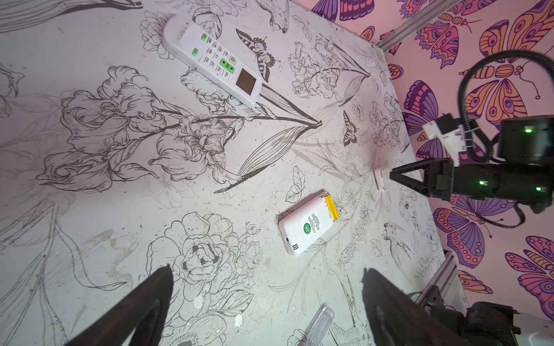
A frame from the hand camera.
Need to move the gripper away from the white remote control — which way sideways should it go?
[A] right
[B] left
A
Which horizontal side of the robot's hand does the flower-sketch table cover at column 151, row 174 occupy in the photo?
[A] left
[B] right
A
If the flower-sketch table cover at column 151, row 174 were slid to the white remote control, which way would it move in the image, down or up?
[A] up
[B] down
A
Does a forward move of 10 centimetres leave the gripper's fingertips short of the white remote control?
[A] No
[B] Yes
B
